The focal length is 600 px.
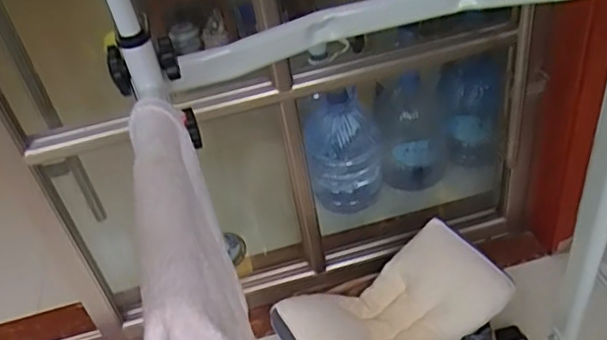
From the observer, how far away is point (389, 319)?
4.539 feet

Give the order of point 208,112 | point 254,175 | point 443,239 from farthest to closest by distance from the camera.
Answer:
point 254,175
point 443,239
point 208,112

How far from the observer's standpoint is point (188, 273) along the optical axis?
1.285 feet

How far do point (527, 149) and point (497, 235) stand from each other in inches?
11.15

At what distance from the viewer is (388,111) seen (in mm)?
1790

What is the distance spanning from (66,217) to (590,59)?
1.272 m

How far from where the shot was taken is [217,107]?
1218 millimetres

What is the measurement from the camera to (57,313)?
5.212 feet

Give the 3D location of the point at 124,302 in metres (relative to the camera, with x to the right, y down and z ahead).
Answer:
(-0.466, 0.346, 1.556)

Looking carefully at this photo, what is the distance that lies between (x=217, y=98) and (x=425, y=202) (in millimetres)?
887

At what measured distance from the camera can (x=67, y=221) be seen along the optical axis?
1479 millimetres

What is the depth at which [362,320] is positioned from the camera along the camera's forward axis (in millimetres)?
1366

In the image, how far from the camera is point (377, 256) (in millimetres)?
1553

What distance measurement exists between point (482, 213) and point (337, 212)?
414 millimetres

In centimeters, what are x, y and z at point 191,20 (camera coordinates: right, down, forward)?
(-46.6, -62.1, 248.0)

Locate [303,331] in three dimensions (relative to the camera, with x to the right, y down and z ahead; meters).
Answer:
(0.001, 0.320, 1.178)

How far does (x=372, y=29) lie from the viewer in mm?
720

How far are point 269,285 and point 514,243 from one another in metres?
0.667

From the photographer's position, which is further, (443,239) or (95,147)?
(443,239)

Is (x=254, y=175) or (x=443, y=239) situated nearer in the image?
(x=443, y=239)

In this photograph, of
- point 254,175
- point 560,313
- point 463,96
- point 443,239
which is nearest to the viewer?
point 560,313

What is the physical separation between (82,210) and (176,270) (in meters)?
1.117

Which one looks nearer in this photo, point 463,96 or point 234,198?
point 463,96
